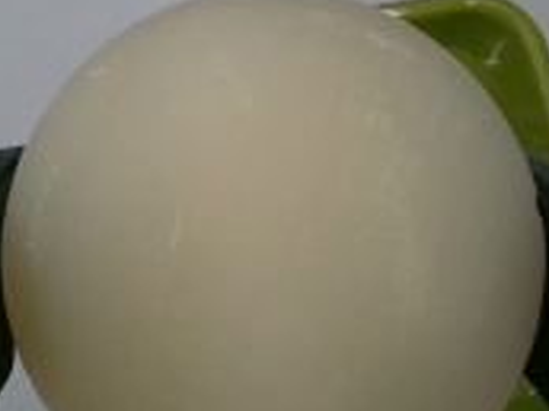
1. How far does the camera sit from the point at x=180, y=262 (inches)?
2.8 inches
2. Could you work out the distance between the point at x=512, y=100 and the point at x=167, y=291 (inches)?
6.2 inches
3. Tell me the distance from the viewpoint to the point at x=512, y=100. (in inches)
8.0 inches
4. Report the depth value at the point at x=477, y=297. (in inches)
3.0 inches
